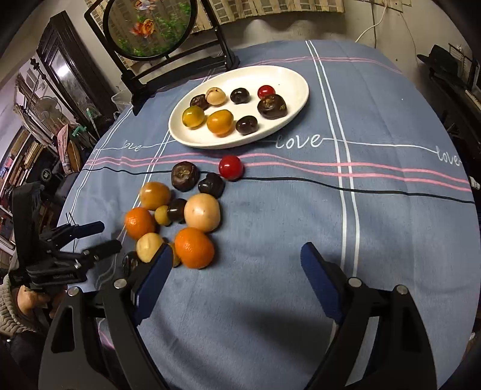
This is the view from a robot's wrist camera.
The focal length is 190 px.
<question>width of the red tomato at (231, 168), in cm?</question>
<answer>roughly 3.1cm</answer>
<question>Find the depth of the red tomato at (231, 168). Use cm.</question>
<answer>roughly 22.2cm</answer>
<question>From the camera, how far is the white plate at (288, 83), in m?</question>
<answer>roughly 0.292m</answer>
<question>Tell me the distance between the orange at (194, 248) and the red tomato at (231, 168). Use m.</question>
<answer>roughly 0.106m</answer>
